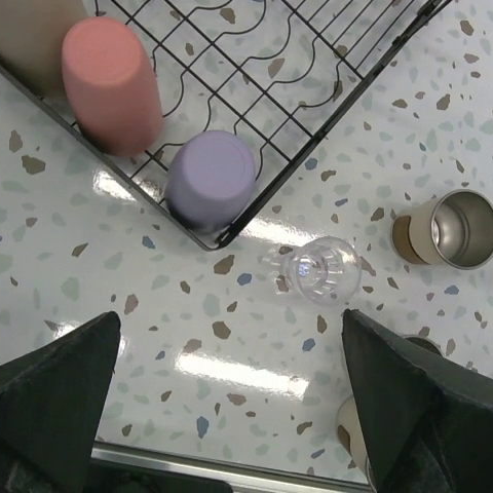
Which side of the small lavender cup at (212, 180) would I tap, right or left as seen in the image, to move it farther from the matte red-pink cup at (112, 84)? left
Viewing the camera frame correctly, on which side of the gripper is the smooth tan cup at (32, 36), right or left? left
In a frame centered on the smooth tan cup at (32, 36) with image x pointing right, is the x coordinate of the small lavender cup at (212, 180) positive or negative? positive
With y measured downward from the top of the image, whose center has the lower y number, the small lavender cup at (212, 180) or the matte red-pink cup at (112, 84)? the matte red-pink cup
If the gripper needs to reach the matte red-pink cup at (112, 84), does it go left or right from the camera's viewpoint? left
